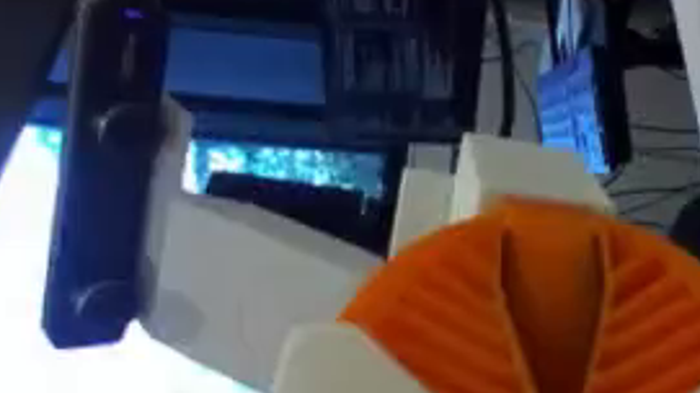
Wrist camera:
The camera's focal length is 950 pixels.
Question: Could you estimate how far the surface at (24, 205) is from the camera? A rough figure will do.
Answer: 284 centimeters

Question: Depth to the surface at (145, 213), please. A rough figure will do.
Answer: 34 centimeters

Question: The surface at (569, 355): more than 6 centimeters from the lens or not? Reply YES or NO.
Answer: YES

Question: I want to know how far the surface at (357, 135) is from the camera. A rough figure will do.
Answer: 224 centimeters

